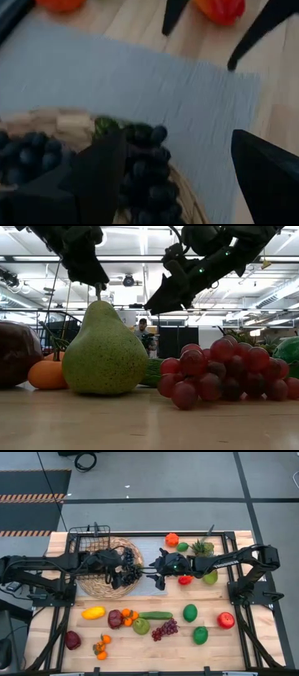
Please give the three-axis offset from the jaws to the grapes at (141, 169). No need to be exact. Shift 26 millimeters to the left, 81 millimeters down and 98 millimeters forward.
